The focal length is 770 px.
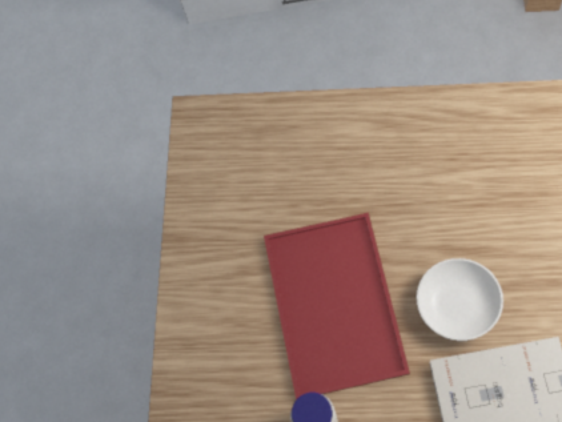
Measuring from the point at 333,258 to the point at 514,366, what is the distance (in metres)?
0.37

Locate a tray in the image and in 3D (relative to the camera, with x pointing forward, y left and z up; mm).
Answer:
[334,306], at (1369, -96, -171)

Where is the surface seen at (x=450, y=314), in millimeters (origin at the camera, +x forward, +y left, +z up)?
(1337, -298, -183)

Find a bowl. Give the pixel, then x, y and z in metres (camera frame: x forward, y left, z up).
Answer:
(460, 298), at (1.347, -0.317, -0.156)

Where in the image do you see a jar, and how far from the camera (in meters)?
(313,418), 1.192 meters

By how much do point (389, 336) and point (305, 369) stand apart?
15.7 centimetres

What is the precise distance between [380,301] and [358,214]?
0.17m

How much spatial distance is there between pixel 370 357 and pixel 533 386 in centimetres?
27.6

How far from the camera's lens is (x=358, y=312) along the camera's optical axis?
4.463 feet

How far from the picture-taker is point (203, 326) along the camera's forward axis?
4.550 ft

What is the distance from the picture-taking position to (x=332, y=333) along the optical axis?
1350mm

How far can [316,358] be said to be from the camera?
1.33 m

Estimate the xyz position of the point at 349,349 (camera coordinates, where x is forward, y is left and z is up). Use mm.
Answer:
(1335, -119, -241)

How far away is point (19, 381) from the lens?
90.88 inches

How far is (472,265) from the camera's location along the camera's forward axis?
1.35 m

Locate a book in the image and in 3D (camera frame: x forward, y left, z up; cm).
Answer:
[505,394], at (125.6, -37.3, -30.6)

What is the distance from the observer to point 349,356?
4.364 ft

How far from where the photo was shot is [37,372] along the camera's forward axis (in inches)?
91.07
